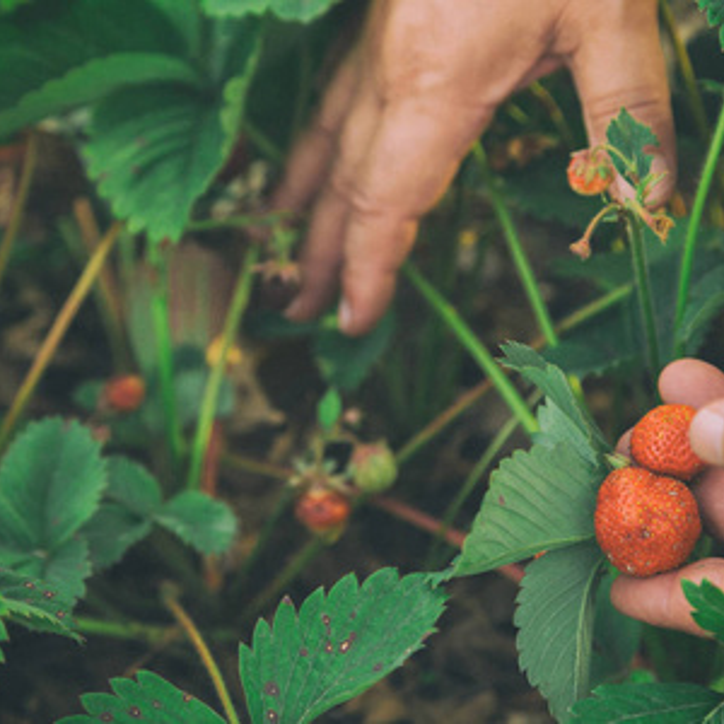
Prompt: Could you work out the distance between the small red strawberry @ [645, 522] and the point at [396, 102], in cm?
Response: 16.9 cm

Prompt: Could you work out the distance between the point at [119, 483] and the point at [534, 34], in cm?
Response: 19.1 cm

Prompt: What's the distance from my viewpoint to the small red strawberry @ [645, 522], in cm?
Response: 31.1 cm

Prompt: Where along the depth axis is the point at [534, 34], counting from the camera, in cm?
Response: 39.1 cm

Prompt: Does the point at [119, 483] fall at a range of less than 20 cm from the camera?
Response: no

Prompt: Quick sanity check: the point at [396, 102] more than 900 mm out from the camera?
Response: no

